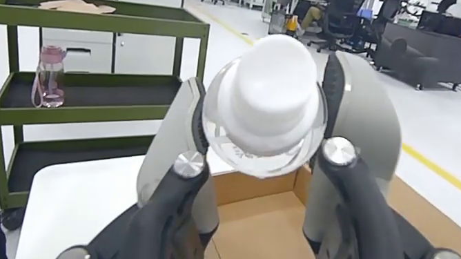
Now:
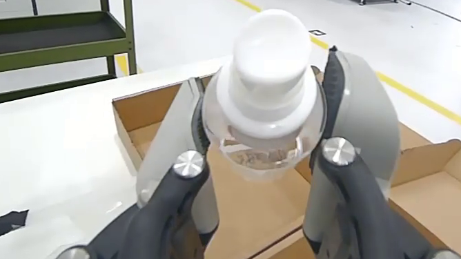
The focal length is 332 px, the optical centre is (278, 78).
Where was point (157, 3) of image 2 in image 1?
[218, 68]
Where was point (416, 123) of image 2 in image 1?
out of view
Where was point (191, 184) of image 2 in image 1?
on the gripper
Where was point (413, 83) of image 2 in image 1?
out of view
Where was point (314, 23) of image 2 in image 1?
hidden
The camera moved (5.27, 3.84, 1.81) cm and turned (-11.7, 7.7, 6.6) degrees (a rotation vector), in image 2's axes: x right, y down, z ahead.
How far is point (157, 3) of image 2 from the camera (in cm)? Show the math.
In image 1: (218, 68)
Lens distortion: small
Corrected for the turn = (218, 68) rotated by (11.7, -7.7, -6.6) degrees = (163, 7)
Parallax in x = 163 - 157 = 6 px, too small to triangulate
Depth by eye ~ 285.5 cm
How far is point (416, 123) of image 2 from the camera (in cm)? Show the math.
In image 1: out of view, so can't triangulate
Depth by eye ~ 166.3 cm
